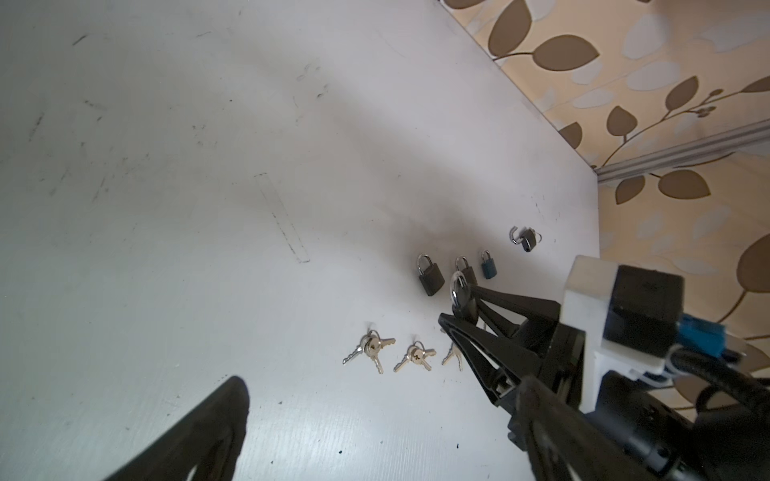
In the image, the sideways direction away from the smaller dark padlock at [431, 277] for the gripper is left.
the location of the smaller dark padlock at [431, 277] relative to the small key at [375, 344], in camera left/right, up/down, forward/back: 0.07 meters to the right, 0.06 meters up and 0.05 meters forward
